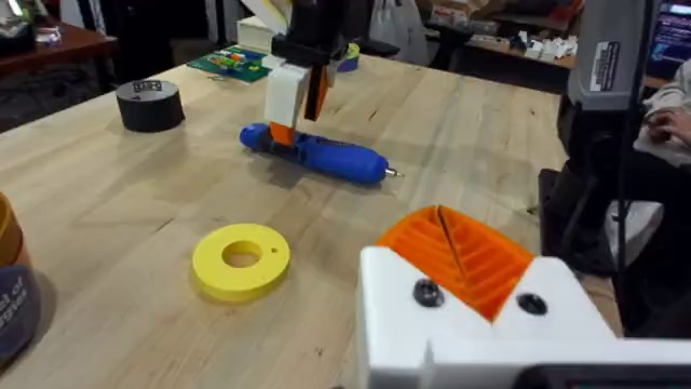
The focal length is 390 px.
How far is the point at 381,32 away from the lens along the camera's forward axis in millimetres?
1548

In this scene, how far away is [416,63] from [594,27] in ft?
4.685

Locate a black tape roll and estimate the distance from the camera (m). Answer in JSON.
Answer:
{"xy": [150, 105], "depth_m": 0.549}

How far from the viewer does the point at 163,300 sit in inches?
13.22

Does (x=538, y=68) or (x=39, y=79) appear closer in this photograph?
(x=538, y=68)

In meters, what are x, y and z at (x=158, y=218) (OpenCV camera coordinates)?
(-0.197, 0.022, 0.420)

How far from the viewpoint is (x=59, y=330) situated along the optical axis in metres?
0.306

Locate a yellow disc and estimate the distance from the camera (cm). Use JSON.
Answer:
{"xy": [240, 259], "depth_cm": 37.8}

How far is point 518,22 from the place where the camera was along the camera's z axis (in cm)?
174.0

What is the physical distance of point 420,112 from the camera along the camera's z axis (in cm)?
71.4

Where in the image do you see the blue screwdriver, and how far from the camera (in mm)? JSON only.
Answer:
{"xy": [323, 153], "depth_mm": 496}

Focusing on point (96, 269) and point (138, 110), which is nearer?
point (96, 269)

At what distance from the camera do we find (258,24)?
92.2cm

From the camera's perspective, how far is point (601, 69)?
349 millimetres

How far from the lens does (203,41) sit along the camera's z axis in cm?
245.6

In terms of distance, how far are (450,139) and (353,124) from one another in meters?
0.160

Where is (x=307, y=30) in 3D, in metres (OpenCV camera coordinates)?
(-0.037, -0.174, 0.409)

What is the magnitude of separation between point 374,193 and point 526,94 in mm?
547

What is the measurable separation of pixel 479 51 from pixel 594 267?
1.611m

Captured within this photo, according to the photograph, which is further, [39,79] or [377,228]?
[39,79]
